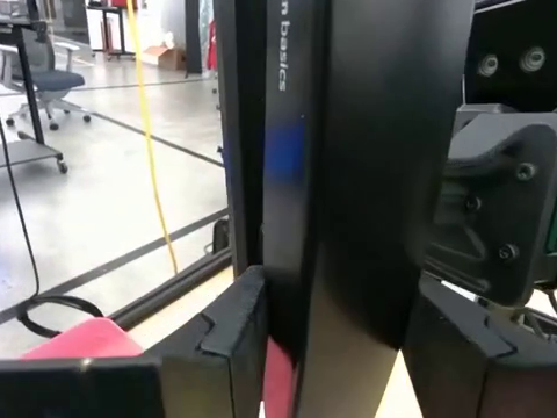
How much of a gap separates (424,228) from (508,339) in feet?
0.092

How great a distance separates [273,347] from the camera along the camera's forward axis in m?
0.094

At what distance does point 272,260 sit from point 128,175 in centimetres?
302.5

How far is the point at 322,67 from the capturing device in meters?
0.065

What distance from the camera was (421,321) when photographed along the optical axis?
0.085 meters

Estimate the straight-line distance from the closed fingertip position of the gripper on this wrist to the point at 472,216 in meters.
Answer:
0.055

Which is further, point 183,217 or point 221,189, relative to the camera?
point 221,189

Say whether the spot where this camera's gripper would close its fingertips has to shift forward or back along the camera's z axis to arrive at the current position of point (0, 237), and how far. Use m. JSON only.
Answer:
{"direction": "forward", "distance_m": 1.935}

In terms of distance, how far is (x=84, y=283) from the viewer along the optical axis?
5.948 feet

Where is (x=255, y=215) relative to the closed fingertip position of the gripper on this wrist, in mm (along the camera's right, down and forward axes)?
(-23, -18, 21)

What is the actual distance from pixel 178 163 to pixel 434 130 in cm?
332.3

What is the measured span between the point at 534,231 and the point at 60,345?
38.8cm

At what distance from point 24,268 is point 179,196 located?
42.21 inches

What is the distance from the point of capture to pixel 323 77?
0.066 m

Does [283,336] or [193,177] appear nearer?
[283,336]

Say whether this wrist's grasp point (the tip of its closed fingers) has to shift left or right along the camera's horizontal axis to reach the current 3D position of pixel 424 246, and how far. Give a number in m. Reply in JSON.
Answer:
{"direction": "right", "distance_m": 0.018}

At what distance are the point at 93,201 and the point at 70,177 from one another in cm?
43.0

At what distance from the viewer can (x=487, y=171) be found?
0.118 m

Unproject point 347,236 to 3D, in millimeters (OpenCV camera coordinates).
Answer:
(14, 6, 78)

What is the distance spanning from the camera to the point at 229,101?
0.388ft

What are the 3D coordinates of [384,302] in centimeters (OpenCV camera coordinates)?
(2.5, 2.2, 8.6)

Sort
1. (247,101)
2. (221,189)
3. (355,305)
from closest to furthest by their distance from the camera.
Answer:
(355,305) < (247,101) < (221,189)

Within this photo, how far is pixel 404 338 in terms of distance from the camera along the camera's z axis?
9.4 cm

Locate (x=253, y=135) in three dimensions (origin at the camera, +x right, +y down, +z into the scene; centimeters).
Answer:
(-0.8, -2.3, 12.0)

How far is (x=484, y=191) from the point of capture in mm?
120

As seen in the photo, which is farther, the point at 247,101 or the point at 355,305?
the point at 247,101

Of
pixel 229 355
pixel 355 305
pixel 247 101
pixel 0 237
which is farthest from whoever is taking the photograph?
pixel 0 237
